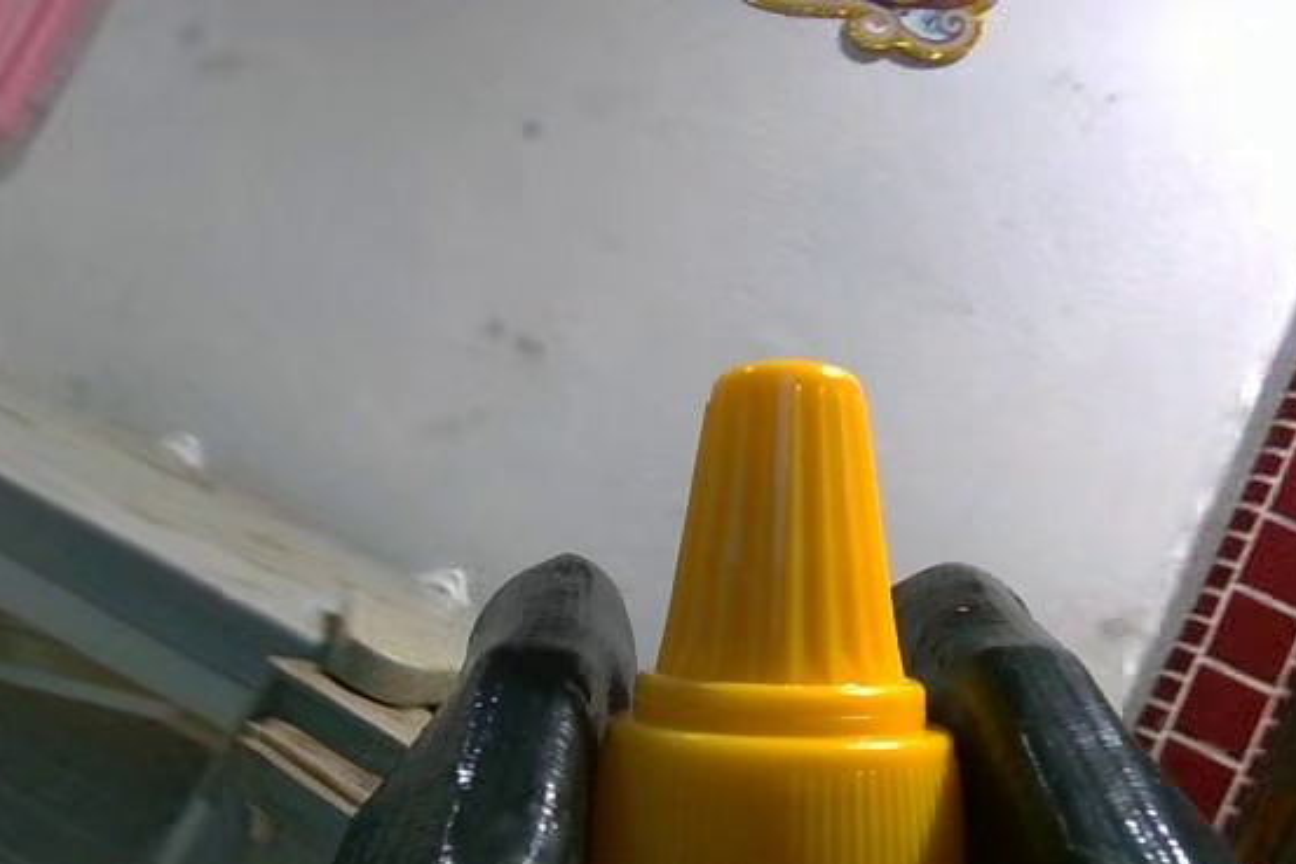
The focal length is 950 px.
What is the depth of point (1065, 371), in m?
0.779
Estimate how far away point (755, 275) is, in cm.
81.8
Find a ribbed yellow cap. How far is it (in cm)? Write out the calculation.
Pixel: (776, 773)
Edge pixels: (608, 740), (950, 743)
Apparent size = √((950 - 608)² + (743 - 740)²) = 342 px
Real size ≈ 2.5 cm
Depth = focal length · real size / apparent size = 950 · 2.5 / 342 = 6.9 cm
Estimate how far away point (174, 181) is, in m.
0.872
